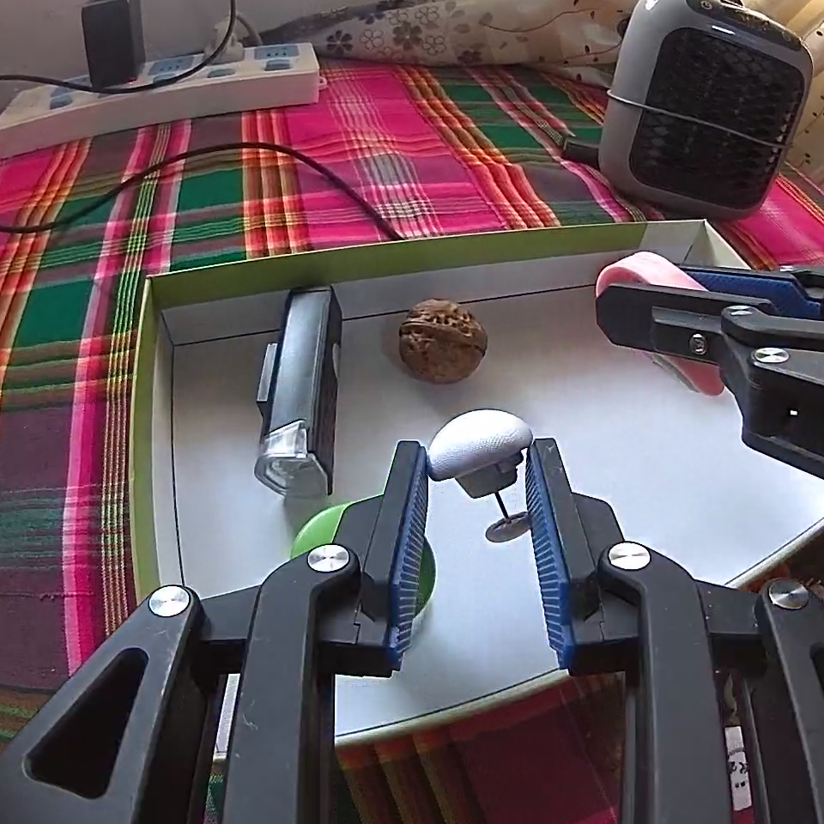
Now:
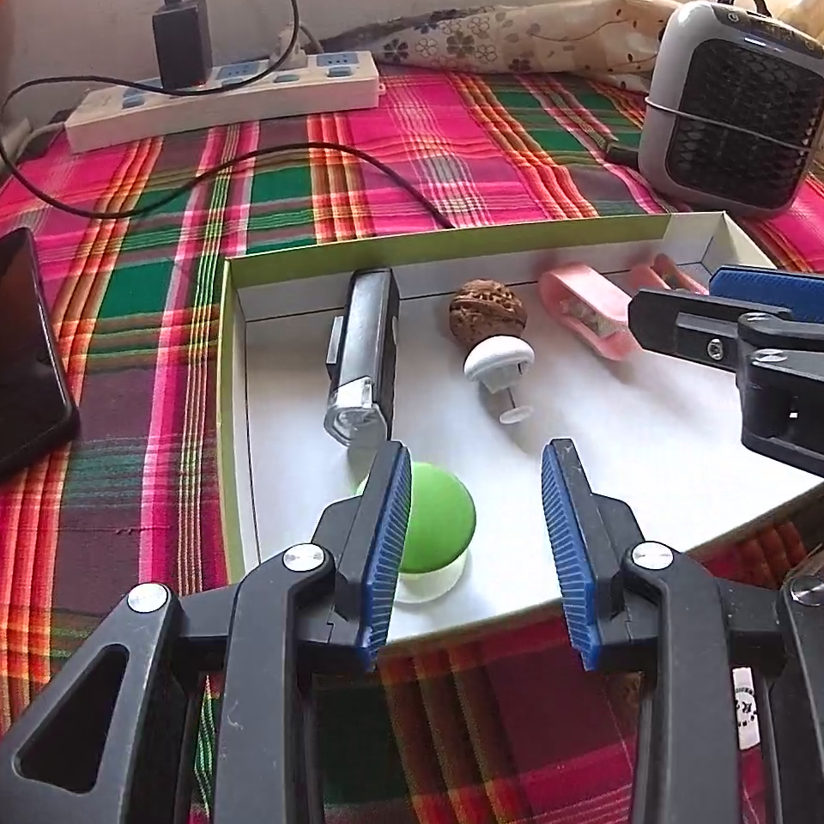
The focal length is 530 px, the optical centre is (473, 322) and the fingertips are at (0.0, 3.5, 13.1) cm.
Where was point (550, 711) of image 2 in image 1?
[530, 787]
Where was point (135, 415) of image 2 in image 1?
[52, 462]
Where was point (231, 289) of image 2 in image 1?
[153, 311]
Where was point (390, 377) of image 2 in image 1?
[330, 416]
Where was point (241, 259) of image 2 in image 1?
[164, 277]
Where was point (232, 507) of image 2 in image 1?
[152, 572]
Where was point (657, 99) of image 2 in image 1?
[621, 92]
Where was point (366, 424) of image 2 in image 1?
[304, 472]
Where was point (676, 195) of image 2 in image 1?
[640, 195]
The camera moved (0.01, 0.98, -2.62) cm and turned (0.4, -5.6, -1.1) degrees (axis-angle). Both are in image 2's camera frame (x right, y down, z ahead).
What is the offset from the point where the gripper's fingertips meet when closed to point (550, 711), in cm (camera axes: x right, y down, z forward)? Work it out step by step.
Match in image 1: (530, 787)
Lens distortion: too large to triangulate
Estimated depth ≈ 12.2 cm
Right of the camera ≈ 2.2 cm
Down from the camera ≈ 11.3 cm
Offset = (right, down, depth) − fingertips = (2.2, 11.3, 12.2) − (0.0, 3.5, 13.1) = (2.2, 7.8, -0.9) cm
Would the fingertips close on that exact spot? no
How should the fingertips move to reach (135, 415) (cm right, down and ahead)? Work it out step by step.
Match in image 1: (52, 462)
Lens distortion: too large to triangulate
Estimated depth ≈ 17.4 cm
Right of the camera ≈ -13.2 cm
Down from the camera ≈ 3.7 cm
Offset = (right, down, depth) − fingertips = (-13.2, 3.7, 17.4) − (0.0, 3.5, 13.1) = (-13.2, 0.2, 4.3) cm
Would the fingertips close on that exact spot? no
